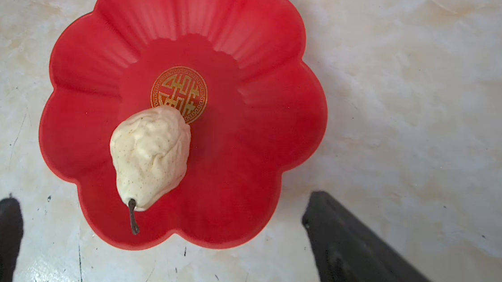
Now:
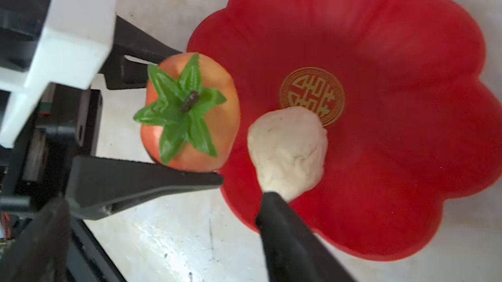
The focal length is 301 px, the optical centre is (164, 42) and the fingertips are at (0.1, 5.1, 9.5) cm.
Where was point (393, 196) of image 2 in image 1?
[246, 179]
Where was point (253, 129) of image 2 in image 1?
[116, 133]
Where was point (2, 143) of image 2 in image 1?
out of view
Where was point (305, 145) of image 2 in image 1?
[164, 142]
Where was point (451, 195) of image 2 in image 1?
[287, 168]
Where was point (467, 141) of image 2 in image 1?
[296, 117]
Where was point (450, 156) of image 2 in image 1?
[285, 133]
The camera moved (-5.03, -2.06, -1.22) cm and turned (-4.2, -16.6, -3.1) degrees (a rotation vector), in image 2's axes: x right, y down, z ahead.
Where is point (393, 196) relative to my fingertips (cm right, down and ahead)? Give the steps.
In image 1: (246, 179)
Lens distortion: small
Corrected for the turn = (246, 179) rotated by (4.2, 16.6, 3.1) degrees = (338, 176)
Shift in x = 338 − 393 = -55 px
Pixels from centre = 338 − 164 = 174 px
Depth = (focal length × move right − pixels from centre × move ahead) / shift = (301 × (-5.03) − 174 × (-1.22)) / (-55) = (-1514.03 − (-212.28)) / (-55) = -1301.75 / (-55) = 23.7 cm
Right of the camera ≈ 18.1 cm
Down from the camera ≈ 11.3 cm
From the fingertips = (right, down, depth) − fingertips = (18.1, 11.3, 23.7) − (0.1, 5.1, 9.5) = (18.0, 6.2, 14.2) cm
Between the fingers? no
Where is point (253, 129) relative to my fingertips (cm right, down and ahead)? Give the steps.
In image 1: (116, 133)
Lens distortion: small
Corrected for the turn = (116, 133) rotated by (4.2, 16.6, 3.1) degrees = (200, 109)
Shift in x = 200 − 253 = -53 px
Pixels from centre = 200 − 164 = 36 px
Depth = (focal length × move right − pixels from centre × move ahead) / shift = (301 × (-5.03) − 36 × (-1.22)) / (-53) = (-1514.03 − (-43.92)) / (-53) = -1470.11 / (-53) = 27.7 cm
Right of the camera ≈ 8.2 cm
Down from the camera ≈ 7.5 cm
From the fingertips = (right, down, depth) − fingertips = (8.2, 7.5, 27.7) − (0.1, 5.1, 9.5) = (8.1, 2.4, 18.2) cm
Between the fingers? no
